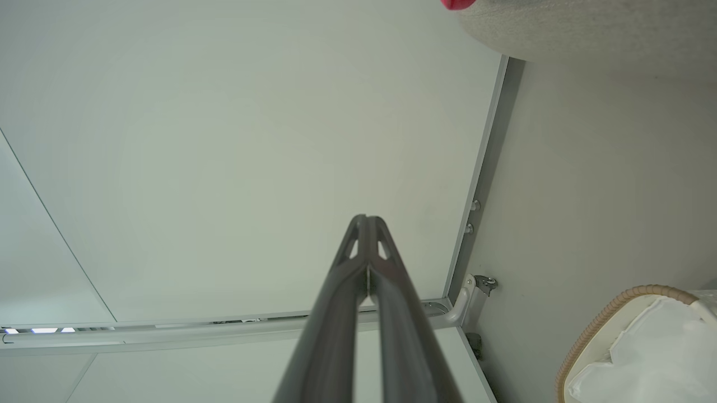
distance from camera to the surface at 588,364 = 0.384 metres.
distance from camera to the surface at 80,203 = 0.677 metres.
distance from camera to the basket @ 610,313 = 0.330 metres.
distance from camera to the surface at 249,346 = 0.822 metres.
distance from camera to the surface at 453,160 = 0.750 metres.
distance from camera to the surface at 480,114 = 0.692 metres.
